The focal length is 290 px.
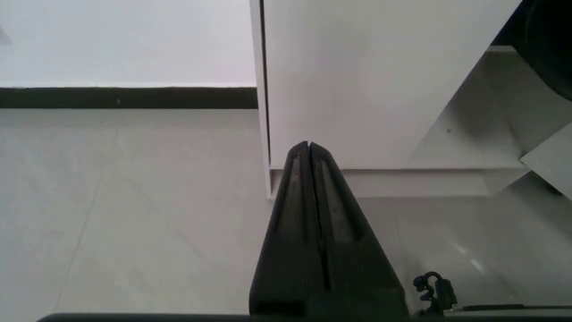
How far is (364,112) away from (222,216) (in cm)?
33.3

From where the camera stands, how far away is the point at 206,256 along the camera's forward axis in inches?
20.25

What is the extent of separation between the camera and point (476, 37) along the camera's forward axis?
0.276 m

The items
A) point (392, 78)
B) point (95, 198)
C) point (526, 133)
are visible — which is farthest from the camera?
point (95, 198)

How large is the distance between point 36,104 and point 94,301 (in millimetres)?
476

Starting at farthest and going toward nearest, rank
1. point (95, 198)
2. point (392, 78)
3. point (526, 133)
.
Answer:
point (95, 198) > point (526, 133) > point (392, 78)

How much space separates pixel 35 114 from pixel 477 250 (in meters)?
0.977

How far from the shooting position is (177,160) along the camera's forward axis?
61.1 centimetres

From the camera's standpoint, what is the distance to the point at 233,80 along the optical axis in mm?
622

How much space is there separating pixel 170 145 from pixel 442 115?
1.788ft

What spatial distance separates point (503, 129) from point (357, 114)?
0.325 metres

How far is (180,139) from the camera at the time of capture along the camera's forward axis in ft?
2.091

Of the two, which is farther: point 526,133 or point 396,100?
point 526,133

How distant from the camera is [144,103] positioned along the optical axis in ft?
2.154

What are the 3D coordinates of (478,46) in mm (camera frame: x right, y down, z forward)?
(193, -118, 284)

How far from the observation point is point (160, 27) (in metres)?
0.520

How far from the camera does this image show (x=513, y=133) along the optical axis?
0.493 meters

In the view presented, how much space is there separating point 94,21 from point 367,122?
502 millimetres

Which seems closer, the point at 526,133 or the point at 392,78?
the point at 392,78

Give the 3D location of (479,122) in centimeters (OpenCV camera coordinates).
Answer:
(34.7, -7.6, 51.1)

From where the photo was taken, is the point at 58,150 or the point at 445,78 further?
the point at 58,150

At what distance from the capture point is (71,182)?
579 mm

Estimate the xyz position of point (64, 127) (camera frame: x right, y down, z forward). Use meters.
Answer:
(-0.488, -0.084, 0.643)
